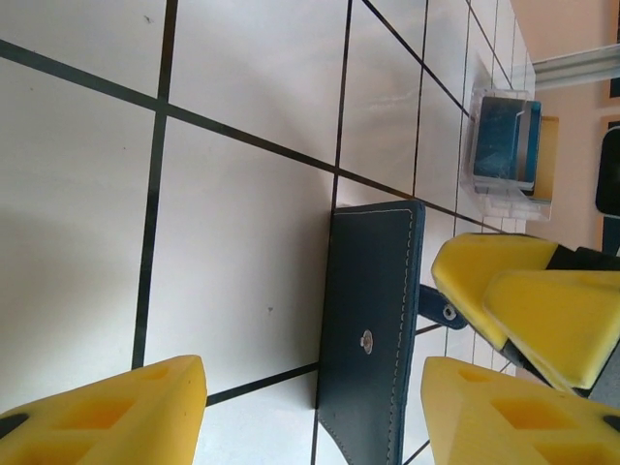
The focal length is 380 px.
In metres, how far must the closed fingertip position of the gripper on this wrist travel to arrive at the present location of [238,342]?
0.065

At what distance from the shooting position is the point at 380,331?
0.150 metres

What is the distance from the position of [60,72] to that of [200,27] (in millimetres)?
51

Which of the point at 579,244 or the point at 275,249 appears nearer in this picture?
the point at 275,249

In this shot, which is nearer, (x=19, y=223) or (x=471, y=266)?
(x=19, y=223)

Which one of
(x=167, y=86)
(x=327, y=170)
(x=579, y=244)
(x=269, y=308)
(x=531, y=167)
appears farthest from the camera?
(x=579, y=244)

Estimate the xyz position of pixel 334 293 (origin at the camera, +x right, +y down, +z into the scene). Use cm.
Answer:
(1.3, 2.8, 18.7)

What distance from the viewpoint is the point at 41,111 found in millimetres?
95

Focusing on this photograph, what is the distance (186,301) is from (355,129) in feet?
0.434

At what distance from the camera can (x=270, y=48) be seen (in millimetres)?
157

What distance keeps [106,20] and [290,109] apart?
79 millimetres

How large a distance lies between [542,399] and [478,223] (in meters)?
0.380

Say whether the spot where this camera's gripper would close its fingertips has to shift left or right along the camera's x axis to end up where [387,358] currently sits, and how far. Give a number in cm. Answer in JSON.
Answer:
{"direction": "right", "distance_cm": 2.8}

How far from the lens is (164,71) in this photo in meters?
0.121

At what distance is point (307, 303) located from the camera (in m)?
0.185

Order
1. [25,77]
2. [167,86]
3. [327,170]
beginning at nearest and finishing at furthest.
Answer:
[25,77], [167,86], [327,170]

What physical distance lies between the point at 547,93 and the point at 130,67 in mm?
804

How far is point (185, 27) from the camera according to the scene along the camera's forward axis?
0.413 feet

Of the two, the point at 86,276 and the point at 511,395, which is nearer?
the point at 511,395

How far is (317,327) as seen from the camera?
0.193m

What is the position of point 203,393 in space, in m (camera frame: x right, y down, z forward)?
(-0.026, 0.039, 0.094)

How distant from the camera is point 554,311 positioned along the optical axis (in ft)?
0.405

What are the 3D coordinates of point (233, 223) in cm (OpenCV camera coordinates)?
(-2.8, -0.4, 14.7)

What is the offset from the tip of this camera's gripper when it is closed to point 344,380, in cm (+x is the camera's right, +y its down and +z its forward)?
(1.5, 3.1, 7.8)

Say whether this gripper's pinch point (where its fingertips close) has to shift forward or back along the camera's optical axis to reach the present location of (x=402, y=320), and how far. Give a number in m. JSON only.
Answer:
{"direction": "forward", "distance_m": 0.047}

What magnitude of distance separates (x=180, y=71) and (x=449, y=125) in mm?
266

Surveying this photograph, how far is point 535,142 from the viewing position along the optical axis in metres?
0.359
